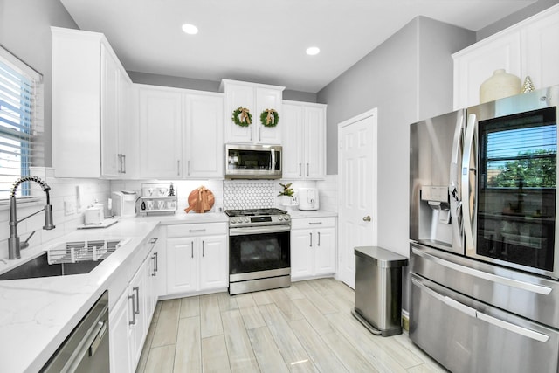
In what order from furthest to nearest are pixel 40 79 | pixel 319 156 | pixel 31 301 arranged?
pixel 319 156
pixel 40 79
pixel 31 301

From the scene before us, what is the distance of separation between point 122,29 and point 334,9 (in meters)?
1.98

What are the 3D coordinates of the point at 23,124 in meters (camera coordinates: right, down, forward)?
(-1.68, -0.41, 1.68)

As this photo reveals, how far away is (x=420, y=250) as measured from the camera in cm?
203

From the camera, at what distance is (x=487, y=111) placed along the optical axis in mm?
1575

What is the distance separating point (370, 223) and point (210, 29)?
8.41 feet

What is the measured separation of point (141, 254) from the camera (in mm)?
1960

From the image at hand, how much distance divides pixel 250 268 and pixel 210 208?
997 millimetres

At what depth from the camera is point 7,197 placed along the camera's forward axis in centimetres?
151

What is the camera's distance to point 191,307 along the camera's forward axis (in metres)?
2.77

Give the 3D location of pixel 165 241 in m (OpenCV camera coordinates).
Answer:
(-1.26, 0.61, 2.85)

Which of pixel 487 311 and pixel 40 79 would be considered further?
pixel 40 79

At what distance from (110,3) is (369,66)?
8.25ft

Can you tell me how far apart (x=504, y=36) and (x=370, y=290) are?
231 cm

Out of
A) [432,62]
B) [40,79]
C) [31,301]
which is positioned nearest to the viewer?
[31,301]

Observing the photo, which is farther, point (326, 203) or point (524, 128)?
point (326, 203)

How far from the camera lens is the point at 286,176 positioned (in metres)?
3.70

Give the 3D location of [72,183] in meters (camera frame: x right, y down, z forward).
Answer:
(-1.79, -0.03, 2.24)

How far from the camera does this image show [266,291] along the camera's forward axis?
316cm

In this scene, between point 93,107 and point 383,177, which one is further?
point 383,177

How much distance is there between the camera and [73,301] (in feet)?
3.09

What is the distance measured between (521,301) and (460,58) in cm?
201

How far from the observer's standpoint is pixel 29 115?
5.73ft
